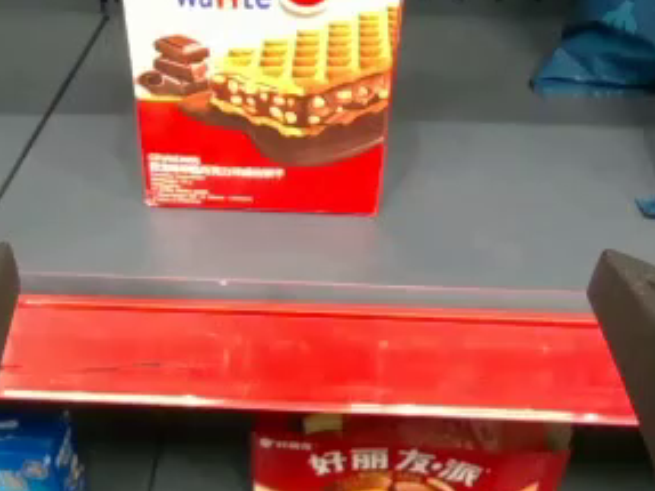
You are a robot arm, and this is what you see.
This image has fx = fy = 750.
Who's closer to the camera, the spot at pixel [512, 288] or the spot at pixel [227, 476]?
(A) the spot at pixel [227, 476] (B) the spot at pixel [512, 288]

B

the depth at the wafer box at [265, 37]?
(A) 7in (B) 11in

B

Can you estimate how far the wafer box at [265, 37] is from the spot at pixel [261, 279]?
(A) 6in (B) 10in (C) 3in

C

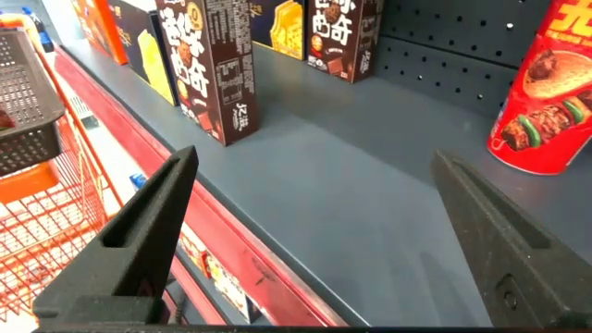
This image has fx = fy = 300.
Who's closer to the camera, the spot at pixel [441, 74] or the red can at [546, 102]?
(A) the spot at pixel [441, 74] (B) the red can at [546, 102]

B

the depth at the spot at pixel [495, 200]?
(A) 4in (B) 3in

A

Can you estimate how far the red can at [546, 102] is from the spot at pixel [495, 200]?
(A) 2in (B) 9in (C) 3in (D) 5in

B

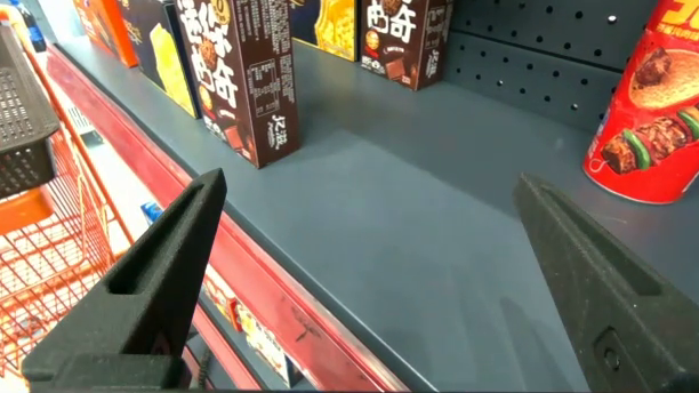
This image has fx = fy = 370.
Who's closer to the camera, the spot at pixel [428, 280] or the spot at pixel [618, 95]?
(A) the spot at pixel [618, 95] (B) the spot at pixel [428, 280]

B

the depth at the grey shelf at [416, 240]?
(A) 16in (B) 10in

B

Can you estimate how far the grey shelf at [416, 240] is from the spot at pixel [693, 17]?
(A) 4in (B) 8in

B

